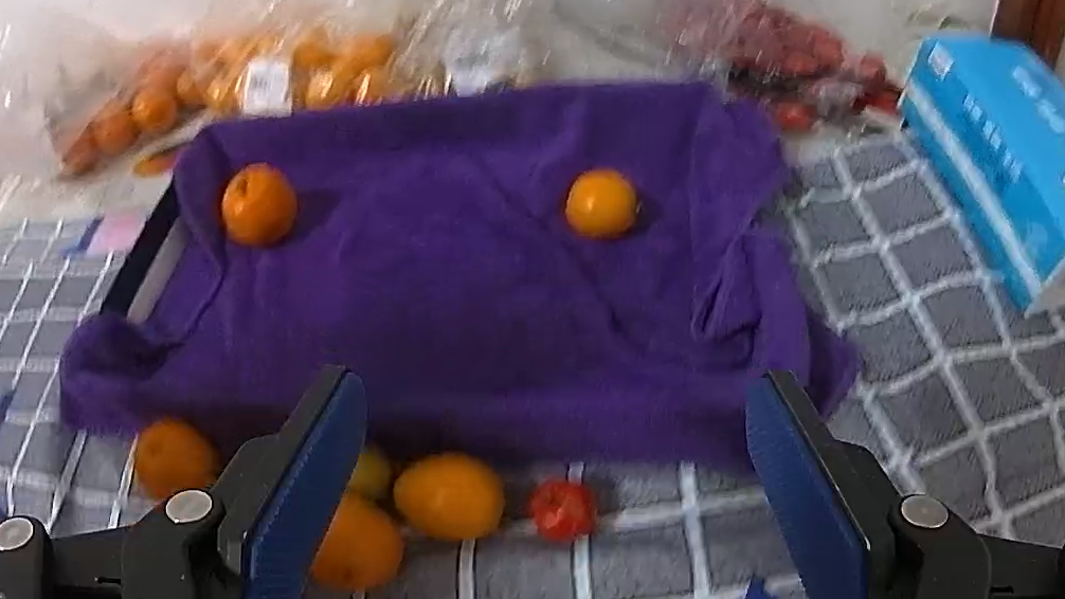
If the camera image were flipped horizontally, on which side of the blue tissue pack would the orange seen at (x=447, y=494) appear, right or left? right
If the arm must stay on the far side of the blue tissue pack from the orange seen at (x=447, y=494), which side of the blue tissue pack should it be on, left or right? right
